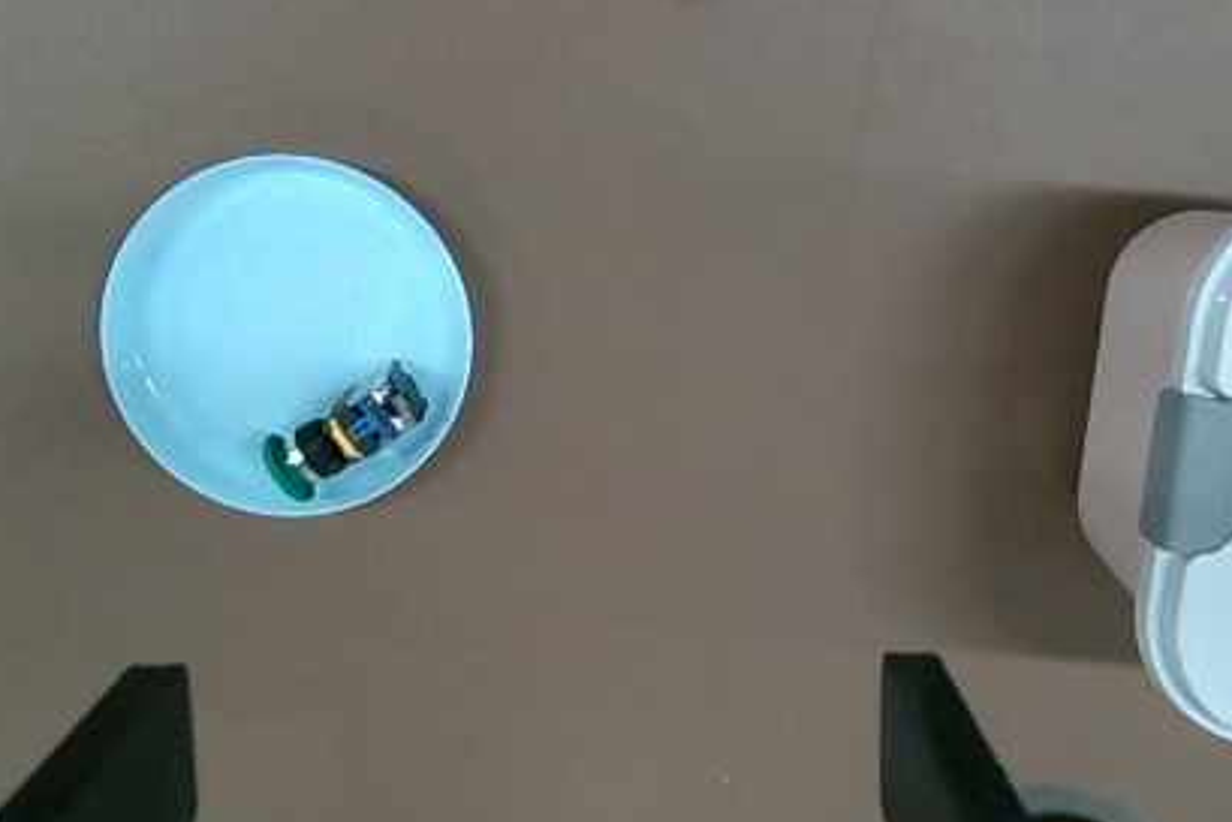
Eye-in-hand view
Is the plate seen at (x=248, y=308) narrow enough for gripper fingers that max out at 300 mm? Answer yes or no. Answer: yes
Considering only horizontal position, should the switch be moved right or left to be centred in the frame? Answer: right
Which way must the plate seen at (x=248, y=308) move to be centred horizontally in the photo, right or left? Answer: right
